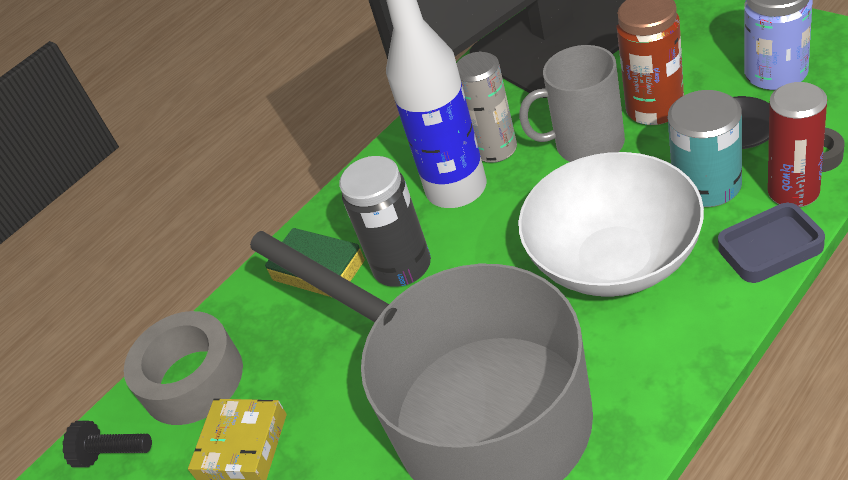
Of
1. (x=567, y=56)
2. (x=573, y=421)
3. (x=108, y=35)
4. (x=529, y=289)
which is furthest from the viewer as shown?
(x=108, y=35)

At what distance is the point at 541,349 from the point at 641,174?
231 millimetres

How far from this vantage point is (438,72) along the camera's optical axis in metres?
1.038

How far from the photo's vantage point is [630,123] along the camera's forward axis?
1.198 meters

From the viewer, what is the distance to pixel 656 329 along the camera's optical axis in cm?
98.6

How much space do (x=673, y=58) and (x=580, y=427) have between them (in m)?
0.462

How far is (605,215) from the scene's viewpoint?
109.6 centimetres

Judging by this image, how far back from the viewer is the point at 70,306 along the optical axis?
8.279ft

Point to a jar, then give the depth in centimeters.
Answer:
(385, 220), 102.4 centimeters

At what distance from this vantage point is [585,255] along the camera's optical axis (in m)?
1.068

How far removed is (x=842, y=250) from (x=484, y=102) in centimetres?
126.2

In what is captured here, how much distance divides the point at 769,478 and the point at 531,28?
967 mm

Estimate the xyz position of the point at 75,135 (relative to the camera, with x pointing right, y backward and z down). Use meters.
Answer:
(-0.993, -2.817, -0.298)

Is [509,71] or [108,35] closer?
[509,71]

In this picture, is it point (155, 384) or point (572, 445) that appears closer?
point (572, 445)

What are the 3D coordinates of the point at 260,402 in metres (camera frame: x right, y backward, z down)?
(-0.166, -1.005, 0.165)

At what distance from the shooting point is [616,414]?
932mm

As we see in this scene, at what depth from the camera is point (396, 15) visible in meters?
1.004
